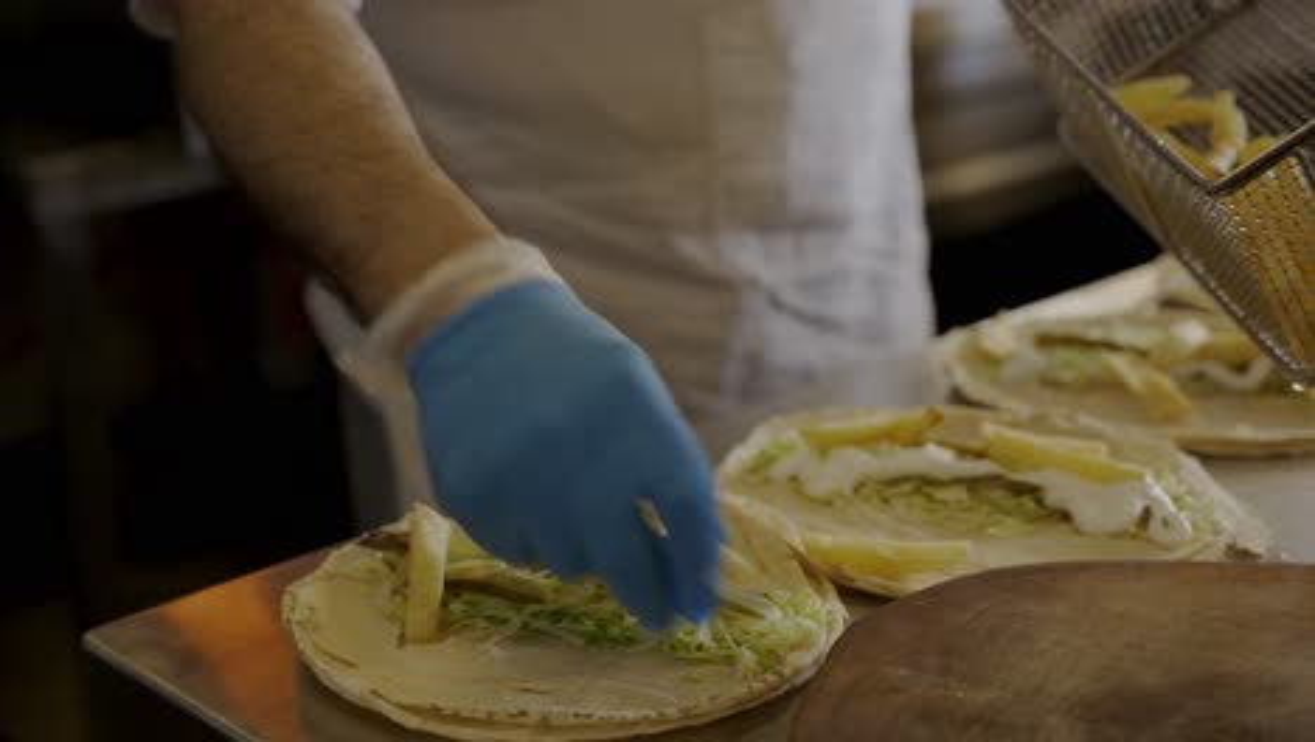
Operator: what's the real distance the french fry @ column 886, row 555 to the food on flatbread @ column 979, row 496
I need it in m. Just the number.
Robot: 0.14
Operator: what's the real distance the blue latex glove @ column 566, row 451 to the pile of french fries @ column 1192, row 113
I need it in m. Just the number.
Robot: 0.53
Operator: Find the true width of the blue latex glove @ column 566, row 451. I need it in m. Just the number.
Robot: 0.10
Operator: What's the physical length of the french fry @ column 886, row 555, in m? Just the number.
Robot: 0.08
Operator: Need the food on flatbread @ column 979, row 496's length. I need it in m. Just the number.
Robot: 0.29
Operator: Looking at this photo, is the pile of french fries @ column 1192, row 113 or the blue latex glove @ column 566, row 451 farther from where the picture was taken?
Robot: pile of french fries
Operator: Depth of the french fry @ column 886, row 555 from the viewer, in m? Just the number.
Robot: 1.68
